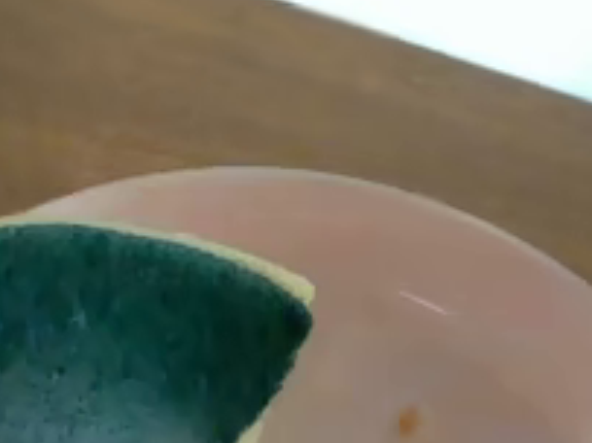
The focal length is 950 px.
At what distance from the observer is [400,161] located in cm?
40.5

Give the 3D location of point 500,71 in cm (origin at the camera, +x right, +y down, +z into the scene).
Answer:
(9.1, -6.9, 47.6)

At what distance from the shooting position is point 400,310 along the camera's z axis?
0.174 m

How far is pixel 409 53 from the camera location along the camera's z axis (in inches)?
17.29

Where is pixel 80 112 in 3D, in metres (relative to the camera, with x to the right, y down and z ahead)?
(-0.072, -0.037, 0.310)

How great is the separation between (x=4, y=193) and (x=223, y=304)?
0.212 m

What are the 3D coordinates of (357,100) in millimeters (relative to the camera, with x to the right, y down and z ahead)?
(23, -49, 403)

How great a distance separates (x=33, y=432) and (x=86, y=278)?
14mm

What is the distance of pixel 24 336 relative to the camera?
0.077 metres

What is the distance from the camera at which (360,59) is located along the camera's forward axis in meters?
0.415

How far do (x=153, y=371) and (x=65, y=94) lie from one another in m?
0.243

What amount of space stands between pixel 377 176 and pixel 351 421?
228 mm

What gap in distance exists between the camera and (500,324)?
179 millimetres

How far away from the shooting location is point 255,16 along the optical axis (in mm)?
386

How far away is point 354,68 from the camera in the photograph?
0.410 meters

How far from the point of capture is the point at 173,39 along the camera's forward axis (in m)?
0.352

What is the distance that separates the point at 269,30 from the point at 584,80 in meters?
0.182
